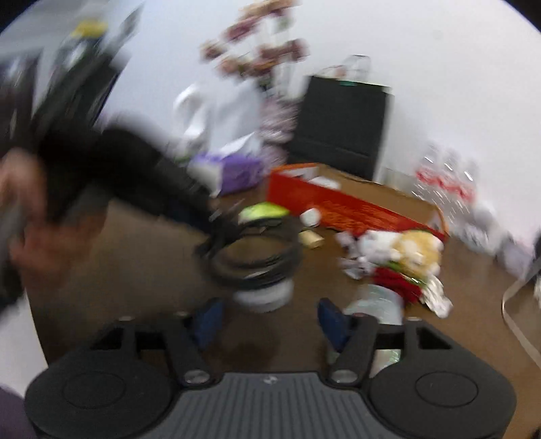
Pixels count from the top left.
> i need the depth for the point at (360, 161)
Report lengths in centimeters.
60 cm
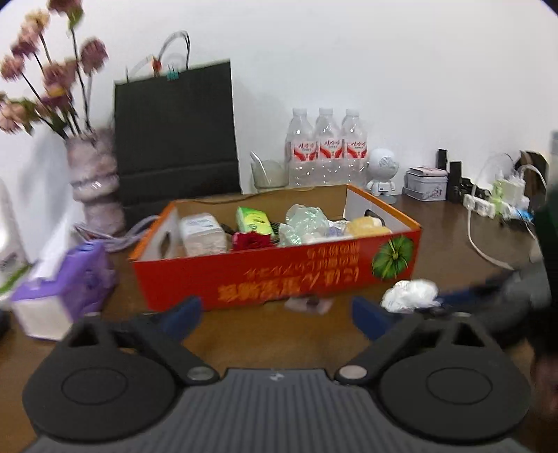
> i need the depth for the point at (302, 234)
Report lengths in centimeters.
34 cm
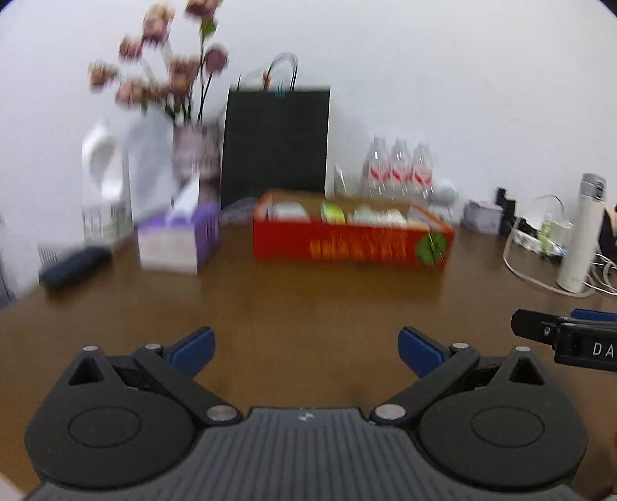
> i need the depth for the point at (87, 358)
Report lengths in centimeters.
7 cm
